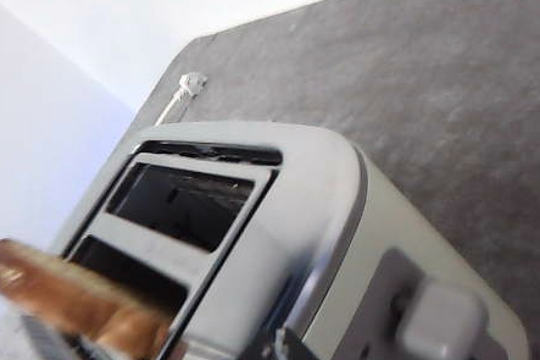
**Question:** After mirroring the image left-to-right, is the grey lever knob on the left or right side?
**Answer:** left

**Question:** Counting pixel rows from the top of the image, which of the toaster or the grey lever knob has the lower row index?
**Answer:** the toaster

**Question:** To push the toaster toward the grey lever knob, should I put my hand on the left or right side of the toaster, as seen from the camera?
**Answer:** left

